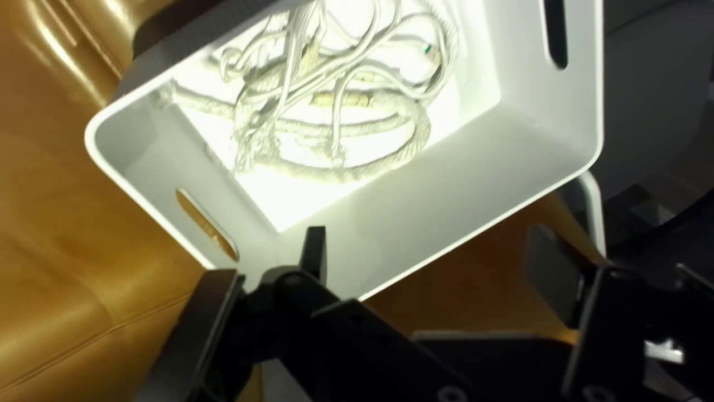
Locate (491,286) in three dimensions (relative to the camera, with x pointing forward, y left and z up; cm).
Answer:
(48.4, -15.9, -10.1)

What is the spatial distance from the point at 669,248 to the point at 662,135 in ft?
1.021

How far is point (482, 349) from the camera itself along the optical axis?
0.295 feet

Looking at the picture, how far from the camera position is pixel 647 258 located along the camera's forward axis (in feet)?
3.541

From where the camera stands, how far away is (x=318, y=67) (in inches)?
17.01

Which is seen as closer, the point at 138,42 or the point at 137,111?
the point at 137,111

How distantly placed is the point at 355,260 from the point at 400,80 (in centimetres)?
21.2

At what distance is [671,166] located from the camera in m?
1.404

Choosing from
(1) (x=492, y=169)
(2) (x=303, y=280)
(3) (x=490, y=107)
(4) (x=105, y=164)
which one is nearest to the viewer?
(2) (x=303, y=280)

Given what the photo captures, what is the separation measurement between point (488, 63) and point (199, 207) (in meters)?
0.367

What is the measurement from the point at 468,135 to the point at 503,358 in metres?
0.465

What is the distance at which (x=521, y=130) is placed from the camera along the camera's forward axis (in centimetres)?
48.8

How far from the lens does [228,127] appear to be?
444 mm

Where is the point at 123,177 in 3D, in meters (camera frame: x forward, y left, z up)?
(0.287, 0.163, 0.016)

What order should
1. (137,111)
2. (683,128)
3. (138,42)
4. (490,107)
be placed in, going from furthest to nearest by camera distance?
(683,128) → (490,107) → (138,42) → (137,111)

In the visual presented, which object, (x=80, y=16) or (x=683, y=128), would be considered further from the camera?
(x=683, y=128)

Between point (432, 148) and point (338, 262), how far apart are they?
0.639ft

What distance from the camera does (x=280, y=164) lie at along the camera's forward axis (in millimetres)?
490

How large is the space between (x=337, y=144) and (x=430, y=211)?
135 millimetres

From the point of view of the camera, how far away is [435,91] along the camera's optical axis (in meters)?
0.483

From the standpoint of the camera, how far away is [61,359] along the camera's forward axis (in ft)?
1.814

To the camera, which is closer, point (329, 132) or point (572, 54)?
point (572, 54)

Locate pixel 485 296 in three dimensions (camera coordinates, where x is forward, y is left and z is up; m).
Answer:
(0.480, -0.151, -0.112)
